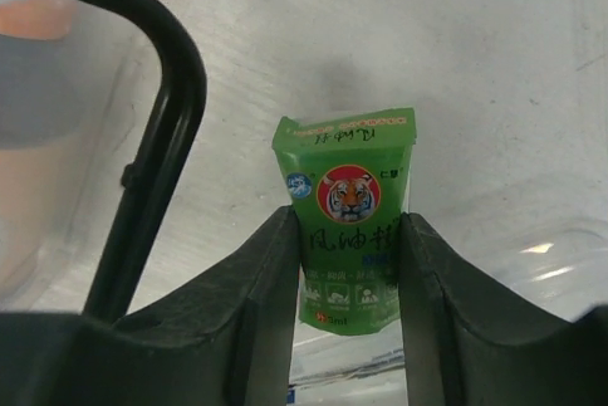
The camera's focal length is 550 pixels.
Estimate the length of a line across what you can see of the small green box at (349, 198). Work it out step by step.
Actual size ≈ 5.9 cm
Edge pixels: (342, 117), (361, 333)
Apparent size = √((361 - 342)² + (333 - 117)²) = 217 px
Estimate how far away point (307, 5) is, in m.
0.153
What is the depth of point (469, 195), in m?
0.178
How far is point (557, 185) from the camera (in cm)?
17.7
